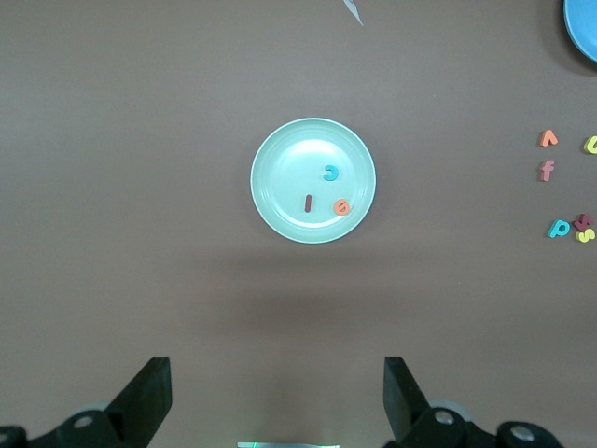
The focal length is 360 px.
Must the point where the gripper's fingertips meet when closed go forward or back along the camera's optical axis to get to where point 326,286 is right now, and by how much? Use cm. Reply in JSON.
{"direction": "forward", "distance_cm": 46.0}

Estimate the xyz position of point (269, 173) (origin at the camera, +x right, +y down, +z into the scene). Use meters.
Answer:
(-0.052, -0.089, 0.584)

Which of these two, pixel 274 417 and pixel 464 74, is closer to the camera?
pixel 464 74

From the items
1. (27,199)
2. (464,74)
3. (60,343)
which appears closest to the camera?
(464,74)

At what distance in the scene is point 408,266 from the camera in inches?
24.12

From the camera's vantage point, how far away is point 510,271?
1.990ft

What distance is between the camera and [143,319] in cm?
64.8

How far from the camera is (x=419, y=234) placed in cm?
60.3

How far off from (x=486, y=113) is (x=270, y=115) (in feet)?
1.120

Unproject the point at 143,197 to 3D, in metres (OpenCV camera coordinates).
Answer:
(-0.268, -0.052, 0.611)

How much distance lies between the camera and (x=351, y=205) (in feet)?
1.926

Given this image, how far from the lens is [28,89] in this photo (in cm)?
58.8

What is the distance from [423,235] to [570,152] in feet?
0.862

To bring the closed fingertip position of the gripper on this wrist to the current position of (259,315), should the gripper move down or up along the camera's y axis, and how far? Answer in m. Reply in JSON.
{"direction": "down", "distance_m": 0.091}

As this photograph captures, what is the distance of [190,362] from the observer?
2.161 ft

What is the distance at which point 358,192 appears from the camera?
0.582m

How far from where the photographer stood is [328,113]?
1.891 ft

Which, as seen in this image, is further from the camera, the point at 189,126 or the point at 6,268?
the point at 6,268

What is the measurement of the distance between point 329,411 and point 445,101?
0.573m

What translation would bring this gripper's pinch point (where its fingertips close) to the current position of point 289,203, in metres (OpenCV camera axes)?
(-0.009, -0.103, 0.431)

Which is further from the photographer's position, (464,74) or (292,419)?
(292,419)

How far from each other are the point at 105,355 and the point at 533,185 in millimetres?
803

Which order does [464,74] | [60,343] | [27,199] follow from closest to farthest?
[464,74], [27,199], [60,343]

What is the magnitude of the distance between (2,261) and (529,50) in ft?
3.113

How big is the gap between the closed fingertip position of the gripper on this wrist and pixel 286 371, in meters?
0.528

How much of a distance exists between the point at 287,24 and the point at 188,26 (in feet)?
0.510

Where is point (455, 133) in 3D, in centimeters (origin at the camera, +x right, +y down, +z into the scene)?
(24.6, -15.1, 57.3)
